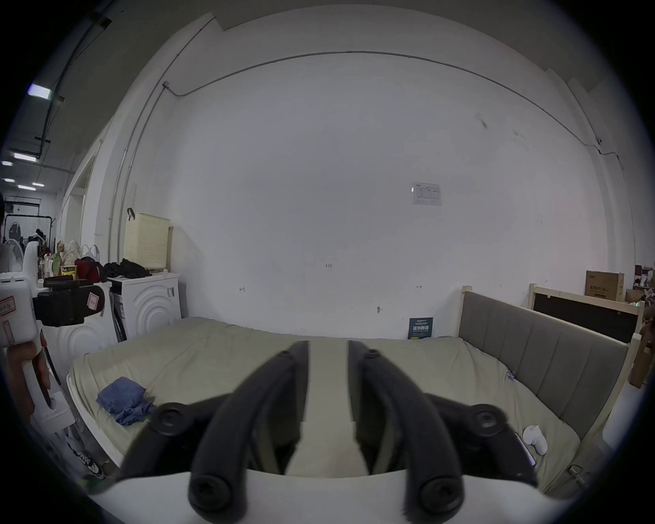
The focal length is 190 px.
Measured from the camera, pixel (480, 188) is 3.6 ft away.
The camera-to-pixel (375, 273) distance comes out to 4.0 ft.
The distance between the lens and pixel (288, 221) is 4.3 ft.
